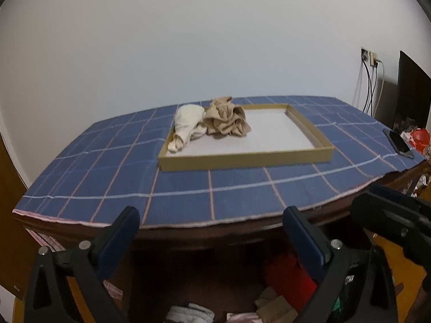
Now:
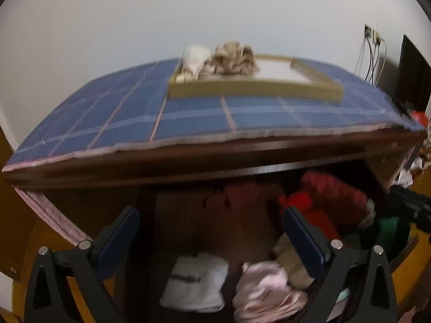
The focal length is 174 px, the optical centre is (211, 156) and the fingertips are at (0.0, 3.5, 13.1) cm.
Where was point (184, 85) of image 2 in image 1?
[173, 159]
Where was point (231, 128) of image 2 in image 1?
[211, 216]
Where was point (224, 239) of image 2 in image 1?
[212, 294]
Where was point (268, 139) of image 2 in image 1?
[246, 222]
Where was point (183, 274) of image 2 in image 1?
[175, 320]
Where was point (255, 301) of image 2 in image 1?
out of view
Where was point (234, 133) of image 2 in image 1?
[213, 220]
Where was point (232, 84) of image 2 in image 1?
[218, 158]
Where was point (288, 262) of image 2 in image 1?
[265, 315]
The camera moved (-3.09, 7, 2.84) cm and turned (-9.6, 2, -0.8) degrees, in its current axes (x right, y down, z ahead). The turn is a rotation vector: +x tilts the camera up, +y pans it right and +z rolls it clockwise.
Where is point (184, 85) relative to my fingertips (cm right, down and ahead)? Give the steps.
Same point in image 1: (173, 159)
Lens distortion: too large to triangulate
Depth by eye ≈ 27.2 cm
Right of the camera ≈ -4.5 cm
Down from the camera ≈ -11.9 cm
Offset = (right, down, depth) − fingertips = (-4.5, -11.9, 27.2) − (0.0, 3.5, 13.1) = (-4.5, -15.4, 14.1) cm
Between the fingers? no
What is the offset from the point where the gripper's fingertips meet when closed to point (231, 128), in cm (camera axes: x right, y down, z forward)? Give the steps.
Same point in image 1: (211, 216)
Lens distortion: small
Corrected for the turn = (211, 216) rotated by (9.6, -2, 0.8) degrees = (204, 185)
Disparity in y = 185 − 128 = 57 px
Pixels from centre = 185 − 156 = 29 px
Depth = (focal length × move down − pixels from centre × move ahead) / disparity = (174 × 7 − 29 × 2.84) / 57 = (1218 − 82.36) / 57 = 1135.64 / 57 = 19.9 cm
Right of the camera = (x − centre x) × depth / focal length = (231 − 211) × 19.9 / 174 = 2.3 cm
Down from the camera = (y − centre y) × depth / focal length = (128 − 156) × 19.9 / 174 = -3.2 cm
Offset = (right, down, depth) − fingertips = (2.3, -3.2, 19.9) − (0.0, 3.5, 13.1) = (2.3, -6.7, 6.8) cm
Between the fingers? no
